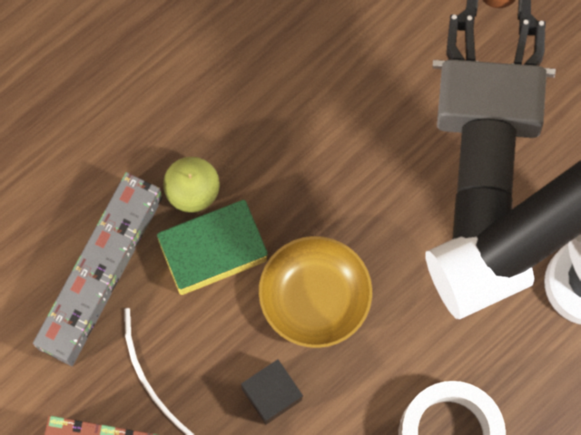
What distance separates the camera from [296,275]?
1579 millimetres

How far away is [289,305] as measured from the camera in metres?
1.57

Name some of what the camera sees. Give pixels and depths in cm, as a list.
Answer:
- block (271,391): 150.6 cm
- box (98,269): 153.2 cm

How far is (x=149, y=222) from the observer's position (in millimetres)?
1591

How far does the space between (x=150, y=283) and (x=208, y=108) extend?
209 mm

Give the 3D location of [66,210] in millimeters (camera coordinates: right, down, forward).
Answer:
(-246, -7, 1594)

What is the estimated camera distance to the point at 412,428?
1499mm

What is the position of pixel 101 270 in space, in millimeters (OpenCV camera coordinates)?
(-200, 56, 1531)

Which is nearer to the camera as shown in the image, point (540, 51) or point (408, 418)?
point (540, 51)

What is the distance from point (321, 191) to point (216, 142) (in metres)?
0.13

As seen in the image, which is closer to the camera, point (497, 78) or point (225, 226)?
point (497, 78)

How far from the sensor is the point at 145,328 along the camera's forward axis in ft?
5.14

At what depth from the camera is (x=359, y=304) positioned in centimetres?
156.1

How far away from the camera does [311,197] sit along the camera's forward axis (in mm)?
1605

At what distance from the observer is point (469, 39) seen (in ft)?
4.61

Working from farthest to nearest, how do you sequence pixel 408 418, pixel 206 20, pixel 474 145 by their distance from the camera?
1. pixel 206 20
2. pixel 408 418
3. pixel 474 145

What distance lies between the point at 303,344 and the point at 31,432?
303 mm

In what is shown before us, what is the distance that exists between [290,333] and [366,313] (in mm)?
83
